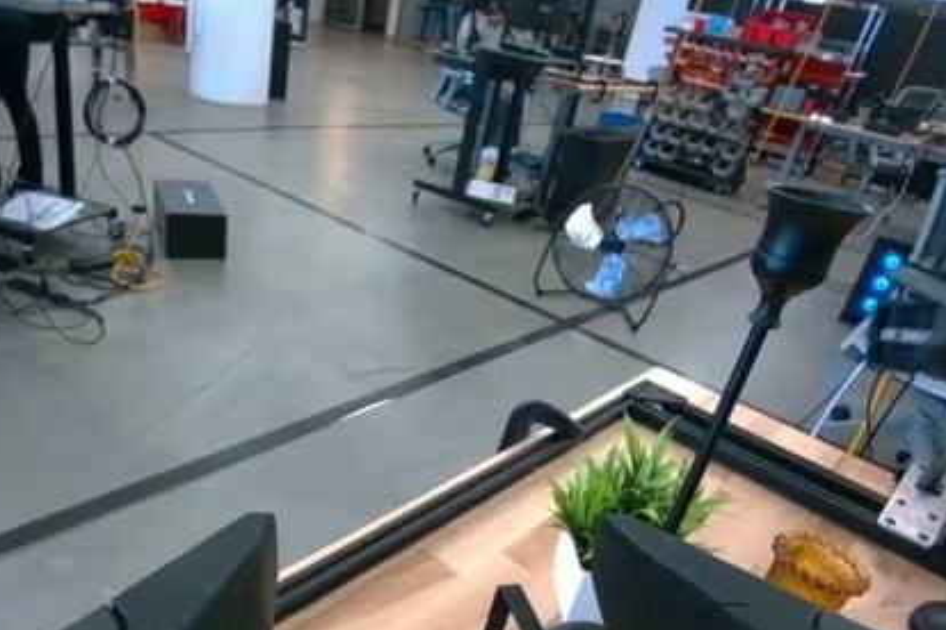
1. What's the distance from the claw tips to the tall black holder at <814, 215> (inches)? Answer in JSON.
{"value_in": 8.1}
